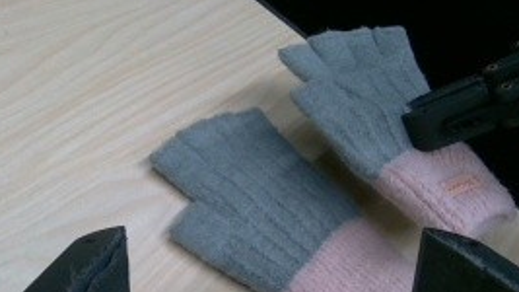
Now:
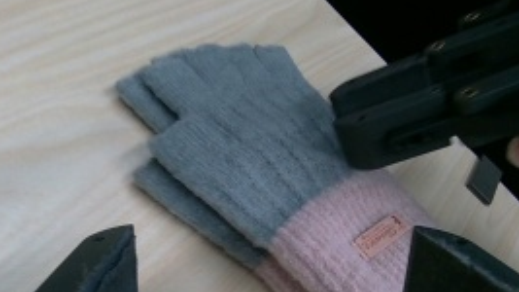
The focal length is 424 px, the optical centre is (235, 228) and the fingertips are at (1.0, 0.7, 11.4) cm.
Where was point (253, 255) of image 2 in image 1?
[274, 290]
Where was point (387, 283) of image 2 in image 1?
out of view
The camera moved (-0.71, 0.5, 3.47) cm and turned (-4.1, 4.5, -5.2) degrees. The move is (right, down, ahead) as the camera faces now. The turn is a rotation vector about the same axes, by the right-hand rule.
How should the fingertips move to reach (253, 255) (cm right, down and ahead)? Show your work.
In image 1: (274, 290)
Lens distortion: small
Corrected for the turn = (274, 290) rotated by (4.1, -4.5, 5.2) degrees = (236, 261)
Disparity in x = 236 - 253 = -17 px
Pixels from centre = 236 - 235 = 1 px
Depth = (focal length * move right - pixels from centre * move ahead) / disparity = (424 * (-0.71) - 1 * 3.47) / (-17) = (-301.04 - 3.47) / (-17) = -304.51 / (-17) = 17.9 cm
Right of the camera = (x - centre x) * depth / focal length = (253 - 235) * 17.9 / 424 = 0.8 cm
Down from the camera = (y - centre y) * depth / focal length = (255 - 228) * 17.9 / 424 = 1.1 cm
From the fingertips = (right, down, depth) - fingertips = (0.8, 1.1, 17.9) - (1.0, 0.7, 11.4) = (-0.2, 0.4, 6.5) cm
Between the fingers? no
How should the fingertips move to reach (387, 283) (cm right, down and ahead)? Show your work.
In image 1: out of view, so can't triangulate
Estimated depth ≈ 17.9 cm
Right of the camera = (x - centre x) * depth / focal length = (387 - 235) * 17.9 / 424 = 6.4 cm
Down from the camera = (y - centre y) * depth / focal length = (283 - 228) * 17.9 / 424 = 2.3 cm
From the fingertips = (right, down, depth) - fingertips = (6.4, 2.3, 17.9) - (1.0, 0.7, 11.4) = (5.4, 1.6, 6.5) cm
Between the fingers? no
